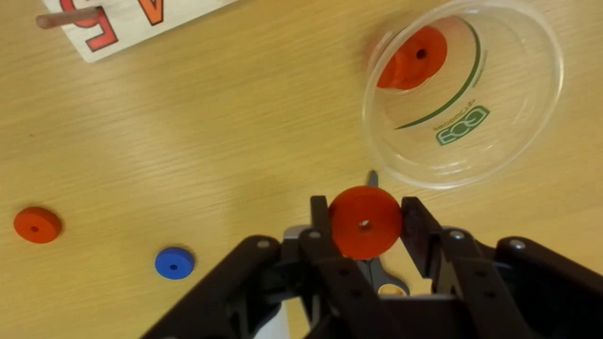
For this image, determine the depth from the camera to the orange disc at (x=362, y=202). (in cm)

Somewhere near 16.1 cm.

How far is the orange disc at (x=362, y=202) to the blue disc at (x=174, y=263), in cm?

Best guess: 25.8 cm.

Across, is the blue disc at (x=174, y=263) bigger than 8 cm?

no

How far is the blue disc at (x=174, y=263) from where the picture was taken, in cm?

I'd estimate 34.9 cm.

